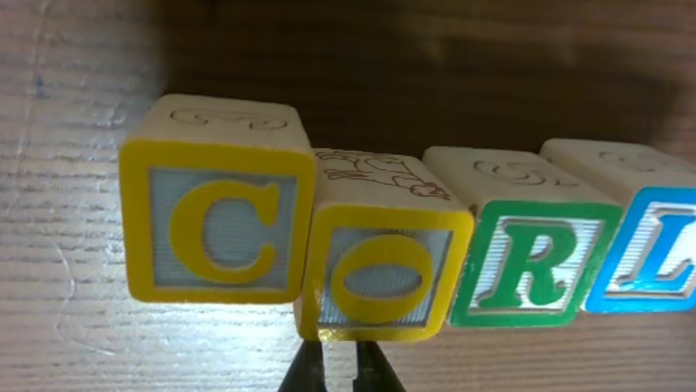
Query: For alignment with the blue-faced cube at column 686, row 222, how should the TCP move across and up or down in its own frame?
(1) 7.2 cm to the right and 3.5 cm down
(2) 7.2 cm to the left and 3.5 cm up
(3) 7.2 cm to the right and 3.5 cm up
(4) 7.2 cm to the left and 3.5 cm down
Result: (3) 7.2 cm to the right and 3.5 cm up
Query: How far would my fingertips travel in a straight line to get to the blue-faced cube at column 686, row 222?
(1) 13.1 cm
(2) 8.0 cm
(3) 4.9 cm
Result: (2) 8.0 cm
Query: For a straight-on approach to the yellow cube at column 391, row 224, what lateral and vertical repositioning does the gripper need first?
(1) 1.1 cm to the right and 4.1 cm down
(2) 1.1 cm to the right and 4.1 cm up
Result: (2) 1.1 cm to the right and 4.1 cm up
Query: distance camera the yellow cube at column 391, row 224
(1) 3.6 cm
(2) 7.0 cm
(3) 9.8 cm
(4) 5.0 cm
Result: (2) 7.0 cm
